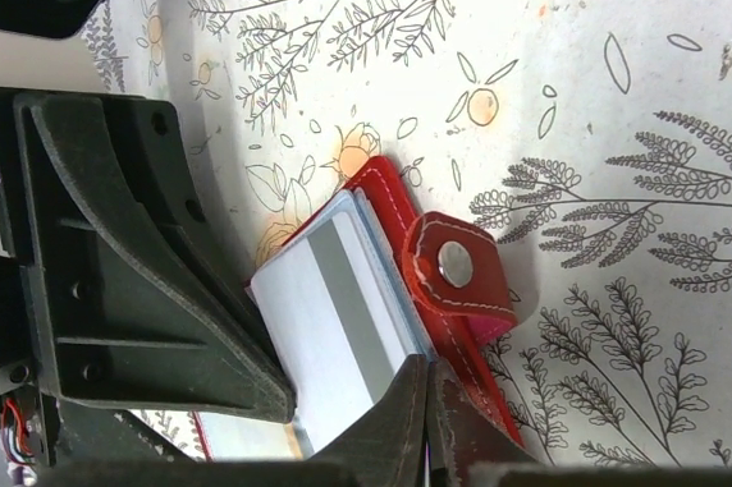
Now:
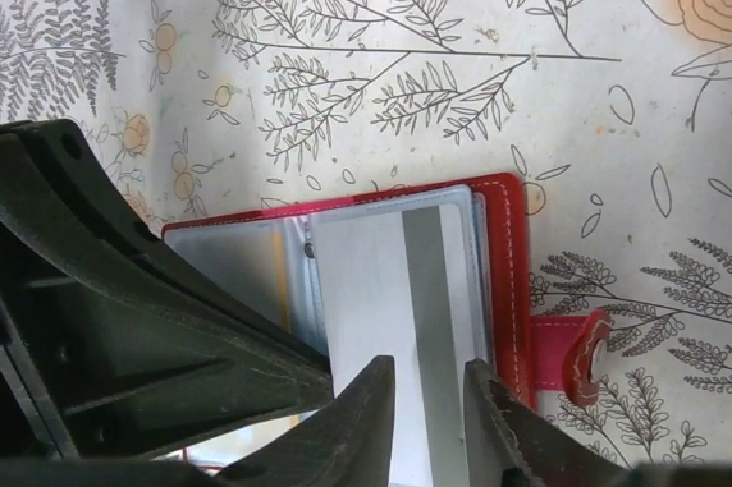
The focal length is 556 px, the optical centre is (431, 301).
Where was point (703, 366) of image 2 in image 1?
[690, 263]
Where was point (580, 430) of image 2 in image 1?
[565, 360]
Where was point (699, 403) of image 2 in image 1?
[691, 309]
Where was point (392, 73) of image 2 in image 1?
[340, 7]
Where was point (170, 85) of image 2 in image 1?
[164, 74]
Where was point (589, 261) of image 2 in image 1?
[550, 163]
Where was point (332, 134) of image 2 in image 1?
[296, 86]
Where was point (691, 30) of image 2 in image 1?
out of view
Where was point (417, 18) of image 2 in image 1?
out of view
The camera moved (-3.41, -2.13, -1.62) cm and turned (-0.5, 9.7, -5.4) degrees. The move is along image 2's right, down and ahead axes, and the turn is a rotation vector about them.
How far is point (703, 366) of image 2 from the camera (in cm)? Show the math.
In image 1: (690, 263)
Lens distortion: small
Without the rotation = (690, 263) rotated by (0.5, -9.7, 5.4) degrees = (586, 279)
Parallax in x = 586 - 703 = -117 px
Pixels from centre = 586 - 431 = 155 px
Depth = (focal length · move right - pixels from centre · move ahead) / parallax = (556 · (-3.41) - 155 · (-1.62)) / (-117) = (-1895.96 - (-251.1)) / (-117) = -1644.86 / (-117) = 14.1 cm
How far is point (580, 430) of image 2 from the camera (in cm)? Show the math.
In image 1: (565, 360)
Lens distortion: small
Without the rotation = (565, 360) rotated by (0.5, -9.7, 5.4) degrees = (463, 361)
Parallax in x = 463 - 580 = -117 px
Pixels from centre = 463 - 431 = 32 px
Depth = (focal length · move right - pixels from centre · move ahead) / parallax = (556 · (-3.41) - 32 · (-1.62)) / (-117) = (-1895.96 - (-51.84)) / (-117) = -1844.12 / (-117) = 15.8 cm
